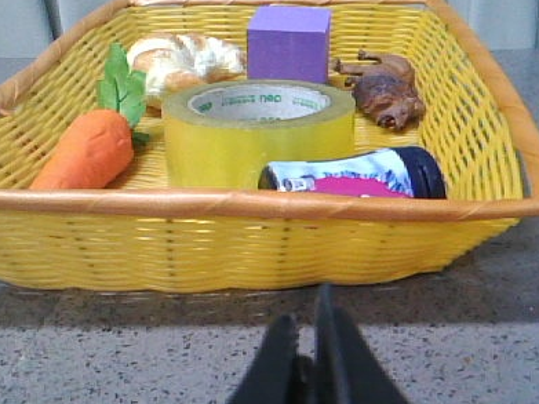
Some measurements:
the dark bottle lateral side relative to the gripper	right
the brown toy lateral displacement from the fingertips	right by 2.2 inches
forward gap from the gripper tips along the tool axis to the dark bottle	7.2 inches
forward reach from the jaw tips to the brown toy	14.5 inches
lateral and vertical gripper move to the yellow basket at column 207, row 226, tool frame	left by 1.5 inches; down by 1.5 inches
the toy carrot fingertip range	11.7 inches
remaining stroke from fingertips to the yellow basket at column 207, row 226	5.5 inches
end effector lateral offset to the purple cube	left by 0.6 inches
